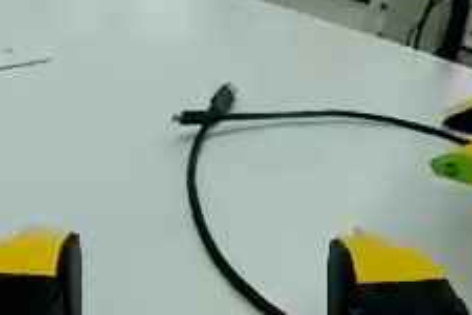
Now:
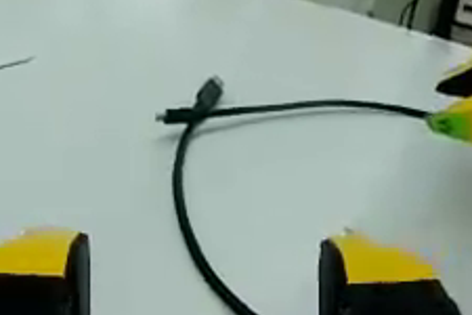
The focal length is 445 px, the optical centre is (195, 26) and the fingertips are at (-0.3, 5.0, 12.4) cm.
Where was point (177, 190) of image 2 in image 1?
[192, 188]
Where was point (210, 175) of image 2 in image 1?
[224, 175]
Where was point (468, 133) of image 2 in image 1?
out of view
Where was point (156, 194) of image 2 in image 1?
[170, 191]
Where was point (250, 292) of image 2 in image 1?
[263, 287]
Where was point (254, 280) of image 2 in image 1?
[268, 277]
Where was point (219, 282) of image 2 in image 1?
[237, 277]
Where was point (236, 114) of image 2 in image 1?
[249, 119]
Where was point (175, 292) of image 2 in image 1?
[189, 288]
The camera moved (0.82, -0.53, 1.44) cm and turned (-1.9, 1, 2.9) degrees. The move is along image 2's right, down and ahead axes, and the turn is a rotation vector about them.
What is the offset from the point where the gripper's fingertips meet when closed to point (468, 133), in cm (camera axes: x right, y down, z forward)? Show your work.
In image 1: out of view, so can't triangulate
Depth: about 21.1 cm
Right of the camera: about 15.4 cm
Down from the camera: about 6.0 cm
Offset = (right, down, depth) - fingertips = (15.4, 6.0, 21.1) - (-0.3, 5.0, 12.4) = (15.7, 1.0, 8.7) cm
Would closing now pinch that exact spot? no
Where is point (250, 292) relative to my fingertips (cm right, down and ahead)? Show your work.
In image 1: (263, 287)
Lens distortion: too large to triangulate
Depth: about 17.1 cm
Right of the camera: about 2.5 cm
Down from the camera: about 11.8 cm
Offset = (right, down, depth) - fingertips = (2.5, 11.8, 17.1) - (-0.3, 5.0, 12.4) = (2.8, 6.8, 4.7) cm
Would closing now pinch that exact spot? no
